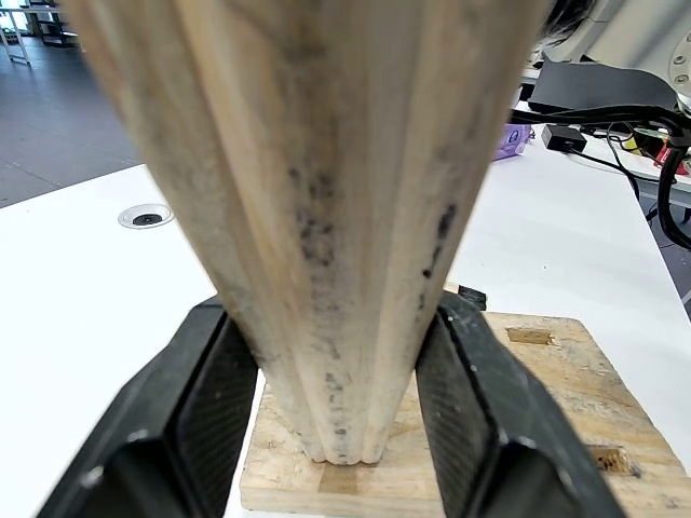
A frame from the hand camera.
Can you tell how far the surface at column 290, row 337 is from the camera?
(a) 0.035 metres (b) 0.071 metres (c) 0.017 metres
Answer: b
Quick check: how far is the surface at column 450, row 356 from the surface at column 315, row 288?
(a) 0.015 metres (b) 0.030 metres (c) 0.127 metres (d) 0.062 metres
Answer: b
Give me the range from the camera to the surface at column 315, row 288.
(a) 0.035 metres (b) 0.019 metres (c) 0.065 metres (d) 0.010 metres
Answer: c
camera to the surface at column 468, row 341 distance pls
(a) 0.104 metres (b) 0.065 metres
Answer: b
How far away from the viewer does the surface at column 450, row 356 sit?
(a) 0.114 metres (b) 0.038 metres (c) 0.065 metres
Answer: c
